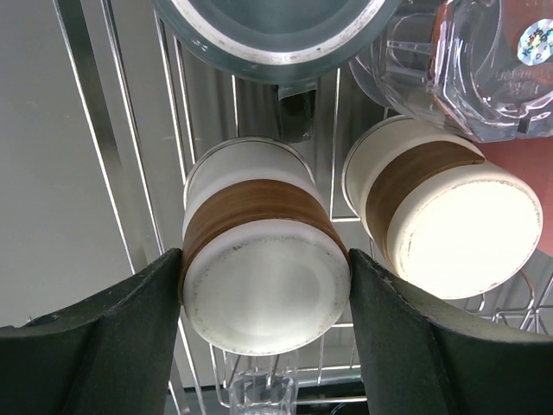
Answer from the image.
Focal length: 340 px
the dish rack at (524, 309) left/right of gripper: right
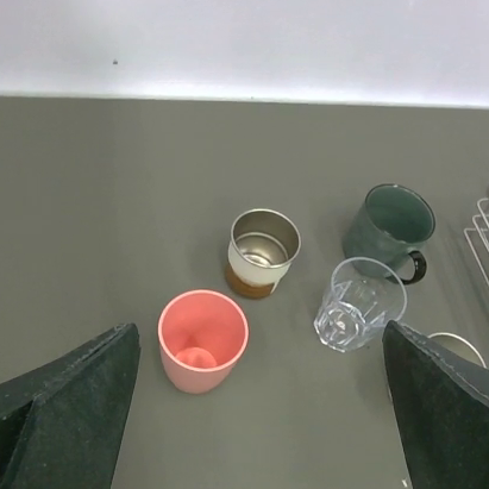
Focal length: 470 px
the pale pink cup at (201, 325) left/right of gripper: left
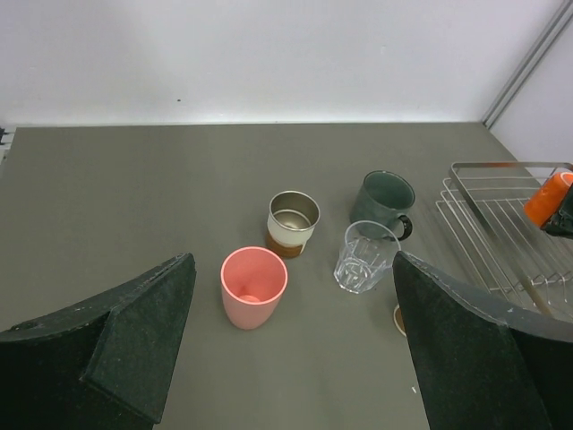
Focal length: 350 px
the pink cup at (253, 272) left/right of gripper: left
